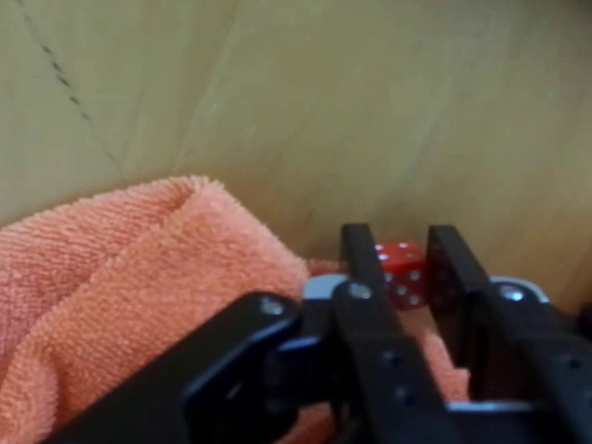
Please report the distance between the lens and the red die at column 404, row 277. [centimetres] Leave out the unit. 16.6
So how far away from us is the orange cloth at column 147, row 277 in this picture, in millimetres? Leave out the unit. 161
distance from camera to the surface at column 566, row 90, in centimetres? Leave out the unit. 17.1
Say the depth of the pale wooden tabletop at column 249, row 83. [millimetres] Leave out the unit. 163
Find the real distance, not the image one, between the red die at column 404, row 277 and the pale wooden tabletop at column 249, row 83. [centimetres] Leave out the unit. 6.6
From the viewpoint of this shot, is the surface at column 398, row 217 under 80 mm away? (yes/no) No
